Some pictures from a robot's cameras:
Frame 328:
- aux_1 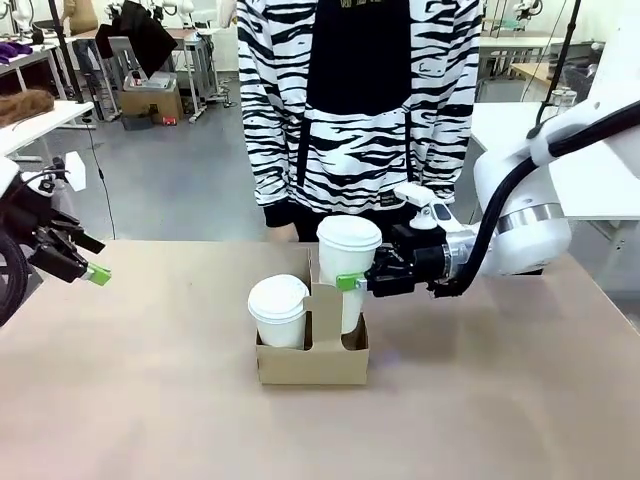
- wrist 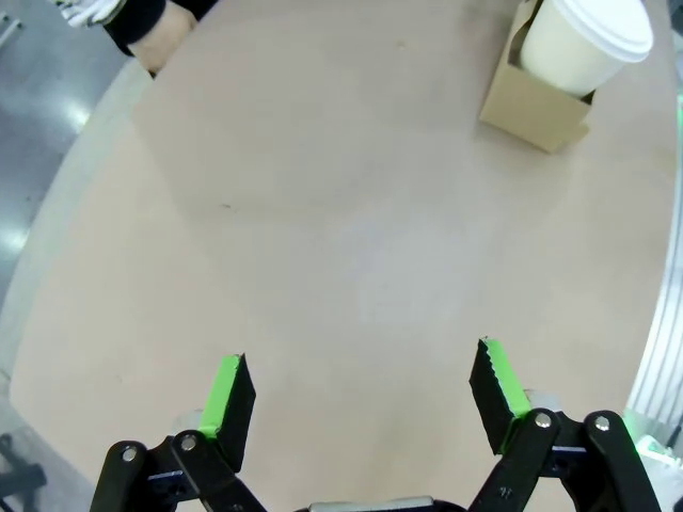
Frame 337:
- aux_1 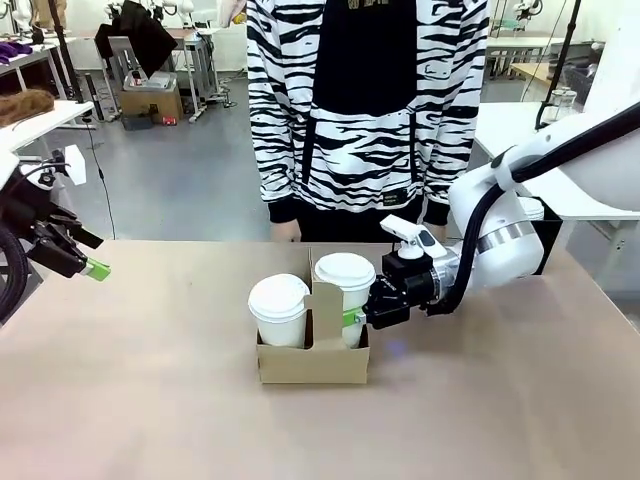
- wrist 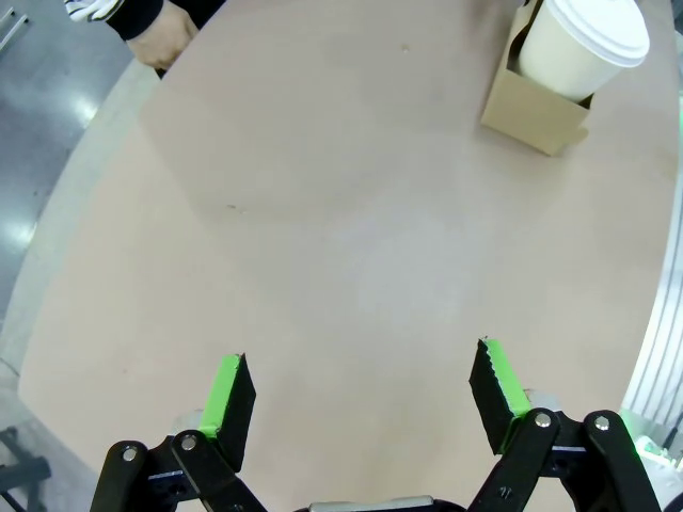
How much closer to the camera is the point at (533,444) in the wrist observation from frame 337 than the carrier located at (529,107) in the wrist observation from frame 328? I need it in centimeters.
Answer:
21.3 cm
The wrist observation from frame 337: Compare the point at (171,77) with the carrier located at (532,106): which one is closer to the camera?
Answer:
the carrier located at (532,106)
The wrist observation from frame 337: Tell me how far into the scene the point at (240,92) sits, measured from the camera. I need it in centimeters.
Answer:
around 38.3 cm
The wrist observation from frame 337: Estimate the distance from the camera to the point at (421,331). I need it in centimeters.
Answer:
around 32.6 cm
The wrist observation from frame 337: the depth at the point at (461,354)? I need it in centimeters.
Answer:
around 32.0 cm
